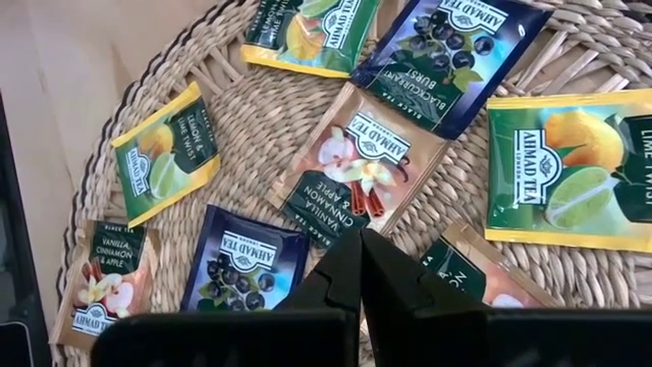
How much further along its pointing direction must the tool tip go to reach the level of the woven tray at x=255, y=143 (mm)? Roughly is fine. Don't use digits.

Eighty-seven millimetres

teleop check: sideways distance from claw to the woven tray at x=255, y=143 (mm)? Roughly is fine. Don't use digits.

Left fifty-three millimetres

How should I move — left/right, up/down — so the gripper aims at the glossy flat square sachets at x=372, y=153 (mm)? Roughly is fine. Don't use digits.

Right ten millimetres, then up thirteen millimetres

As viewed from the wrist camera, by how much is the woven tray at x=255, y=143 above or below the gripper's line (mm)? Roughly is fine. Don't use digits.

Up twelve millimetres

How far in the gripper's pointing direction does the glossy flat square sachets at x=372, y=153 lie beyond the fingertips (mm)? Roughly is fine. Don't use digits.

Sixty-one millimetres

